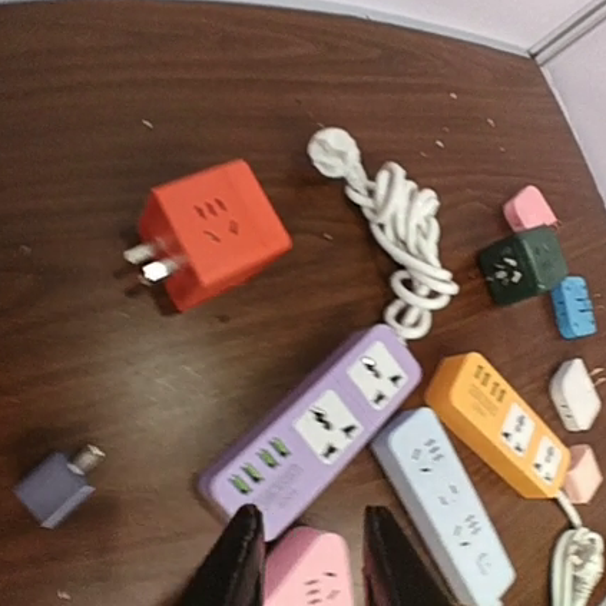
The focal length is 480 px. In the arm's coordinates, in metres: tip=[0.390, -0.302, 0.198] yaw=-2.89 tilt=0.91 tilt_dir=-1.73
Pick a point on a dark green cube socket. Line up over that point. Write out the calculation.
Dark green cube socket: pixel (523, 265)
Spot straight below the gripper: (160, 477)
Error right in the picture ≈ 0.272 m
Error up in the picture ≈ 0.167 m
Picture right, in the arm's axes = (cos(yaw), sin(yaw)) = (cos(-2.89), sin(-2.89)) = (-0.969, -0.249)
Picture up, in the arm's axes = (-sin(yaw), cos(yaw)) = (0.249, -0.969)
Move = error right * picture right + error up * picture up = 0.272 * (-0.969, -0.249) + 0.167 * (0.249, -0.969) = (-0.222, -0.230) m
New position = tip + move = (0.390, -0.302) + (-0.222, -0.230) = (0.168, -0.532) m
Length of the move = sqrt((-0.222)^2 + (-0.230)^2) = 0.320 m
Already lined up (within 0.02 m)? 0.320 >= 0.02, so no
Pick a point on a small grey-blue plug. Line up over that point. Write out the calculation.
Small grey-blue plug: pixel (56, 487)
Spot straight below the gripper: (160, 477)
Error right in the picture ≈ -0.058 m
Error up in the picture ≈ -0.009 m
Picture right, in the arm's axes = (cos(yaw), sin(yaw)) = (cos(-2.89), sin(-2.89)) = (-0.969, -0.249)
Picture up, in the arm's axes = (-sin(yaw), cos(yaw)) = (0.249, -0.969)
Move = error right * picture right + error up * picture up = -0.058 * (-0.969, -0.249) + (-0.009) * (0.249, -0.969) = (0.054, 0.023) m
New position = tip + move = (0.390, -0.302) + (0.054, 0.023) = (0.444, -0.279) m
Length of the move = sqrt(0.054^2 + 0.023^2) = 0.059 m
Already lined up (within 0.02 m)? 0.059 >= 0.02, so no
